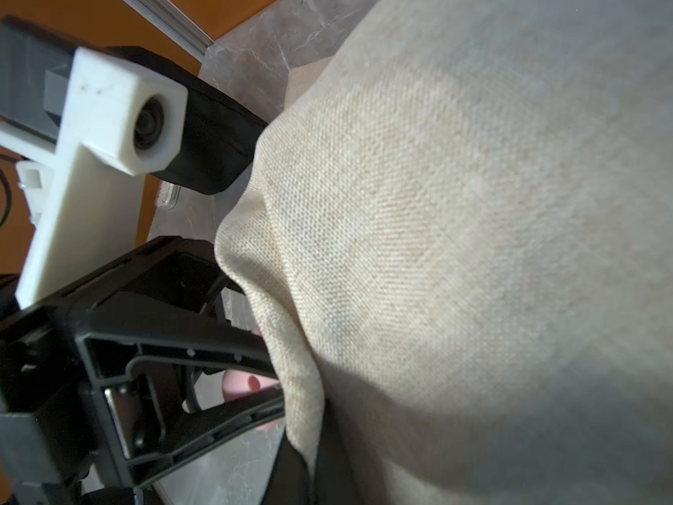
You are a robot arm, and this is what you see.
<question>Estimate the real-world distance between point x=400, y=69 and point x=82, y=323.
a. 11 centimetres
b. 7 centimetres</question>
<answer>a. 11 centimetres</answer>
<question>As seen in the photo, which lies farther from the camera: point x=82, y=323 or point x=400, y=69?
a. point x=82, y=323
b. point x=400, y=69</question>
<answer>a. point x=82, y=323</answer>
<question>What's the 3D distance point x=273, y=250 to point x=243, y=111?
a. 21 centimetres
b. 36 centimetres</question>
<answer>b. 36 centimetres</answer>
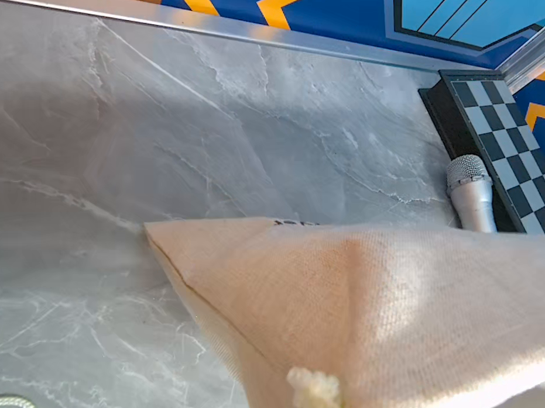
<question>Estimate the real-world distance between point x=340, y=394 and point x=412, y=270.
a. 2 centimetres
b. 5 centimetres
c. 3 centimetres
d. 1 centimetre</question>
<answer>b. 5 centimetres</answer>
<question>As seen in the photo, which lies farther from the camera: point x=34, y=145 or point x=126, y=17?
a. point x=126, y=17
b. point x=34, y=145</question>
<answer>a. point x=126, y=17</answer>
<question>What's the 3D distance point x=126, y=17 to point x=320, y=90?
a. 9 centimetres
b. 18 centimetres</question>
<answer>b. 18 centimetres</answer>
